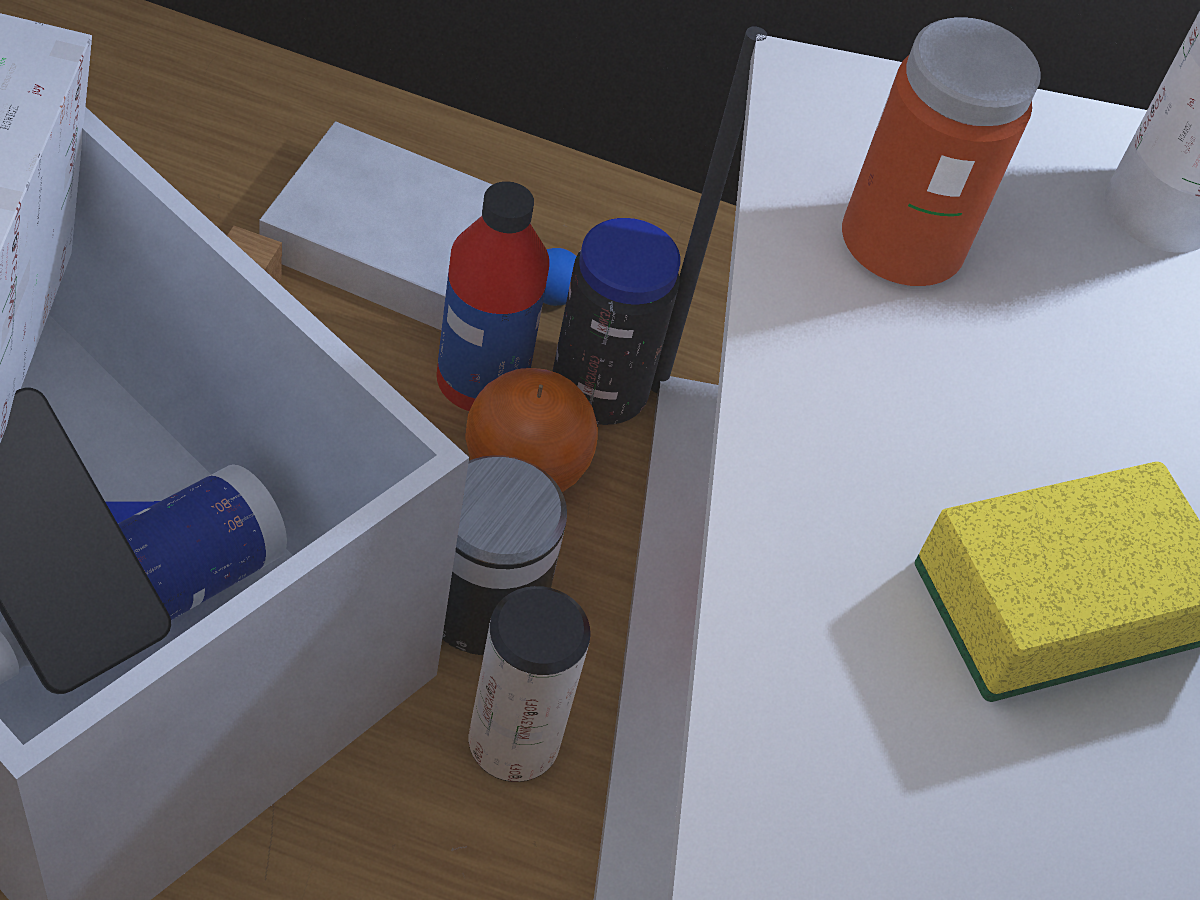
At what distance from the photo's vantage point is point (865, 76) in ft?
3.12

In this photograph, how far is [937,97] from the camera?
772mm

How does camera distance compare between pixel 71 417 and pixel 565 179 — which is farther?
pixel 565 179

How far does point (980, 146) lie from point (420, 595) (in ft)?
1.23

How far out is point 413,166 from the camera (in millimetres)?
1242

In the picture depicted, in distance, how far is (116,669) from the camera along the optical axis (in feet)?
3.34

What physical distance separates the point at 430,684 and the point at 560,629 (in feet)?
0.50

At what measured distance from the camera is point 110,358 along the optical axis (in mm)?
1123

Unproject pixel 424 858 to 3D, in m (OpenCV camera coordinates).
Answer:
(-0.097, 0.226, 0.981)

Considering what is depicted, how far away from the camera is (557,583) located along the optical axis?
43.28 inches

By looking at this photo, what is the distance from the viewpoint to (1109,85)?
131.8cm

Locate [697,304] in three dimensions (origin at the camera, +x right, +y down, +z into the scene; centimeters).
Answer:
(6.9, -10.3, 125.4)

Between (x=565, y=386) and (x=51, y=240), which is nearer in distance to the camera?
(x=51, y=240)

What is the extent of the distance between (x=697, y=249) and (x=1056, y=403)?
0.31 m

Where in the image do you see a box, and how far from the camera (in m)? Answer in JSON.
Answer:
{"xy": [375, 221], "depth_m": 1.206}

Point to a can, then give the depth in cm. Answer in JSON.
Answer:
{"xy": [527, 682], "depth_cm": 91.9}

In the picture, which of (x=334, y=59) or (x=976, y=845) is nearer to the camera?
(x=976, y=845)

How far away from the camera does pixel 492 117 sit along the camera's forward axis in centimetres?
154.3

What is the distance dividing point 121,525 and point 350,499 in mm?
125
